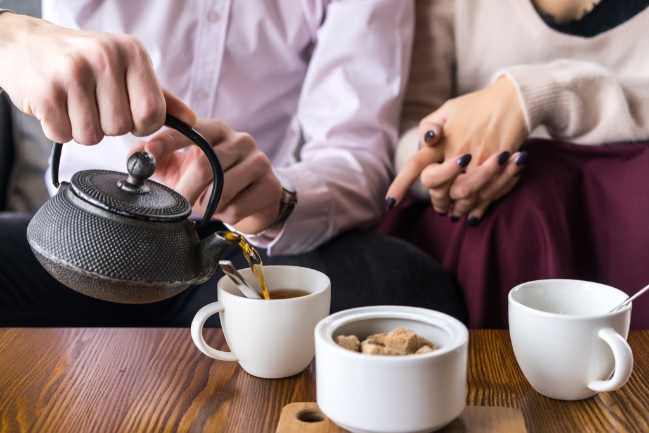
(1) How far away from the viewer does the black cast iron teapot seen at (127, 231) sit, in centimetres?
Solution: 75 centimetres
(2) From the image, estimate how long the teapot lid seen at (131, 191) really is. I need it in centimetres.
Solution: 9 centimetres
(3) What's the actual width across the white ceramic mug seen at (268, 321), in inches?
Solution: 4 inches
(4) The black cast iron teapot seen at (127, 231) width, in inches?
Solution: 6 inches
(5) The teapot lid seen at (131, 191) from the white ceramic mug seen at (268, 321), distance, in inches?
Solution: 6 inches
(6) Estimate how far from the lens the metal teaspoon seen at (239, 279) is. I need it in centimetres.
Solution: 81 centimetres
